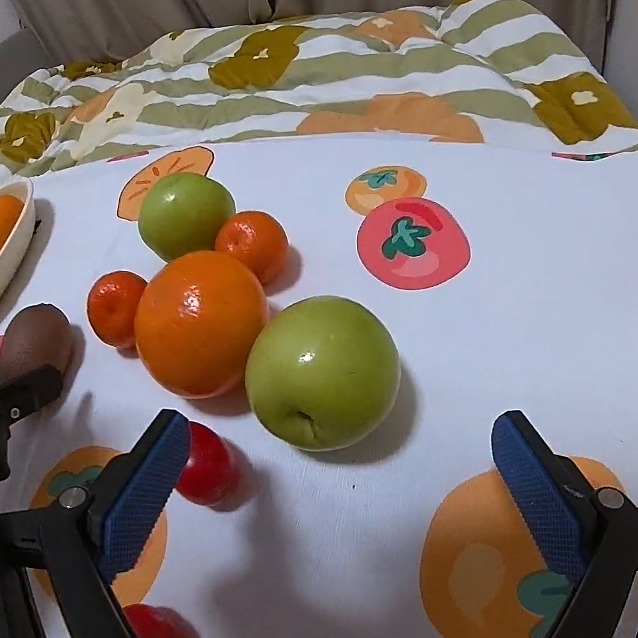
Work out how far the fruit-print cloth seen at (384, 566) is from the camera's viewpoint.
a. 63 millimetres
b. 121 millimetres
b.
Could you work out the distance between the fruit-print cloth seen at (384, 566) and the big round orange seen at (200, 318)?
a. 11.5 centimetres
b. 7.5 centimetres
a.
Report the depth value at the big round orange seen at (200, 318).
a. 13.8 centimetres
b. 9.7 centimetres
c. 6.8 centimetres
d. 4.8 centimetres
a.
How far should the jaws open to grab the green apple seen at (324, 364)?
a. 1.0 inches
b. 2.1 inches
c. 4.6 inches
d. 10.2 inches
b.
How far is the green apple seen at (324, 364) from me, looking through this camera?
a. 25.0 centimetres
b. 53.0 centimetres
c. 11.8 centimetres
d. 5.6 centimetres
c.
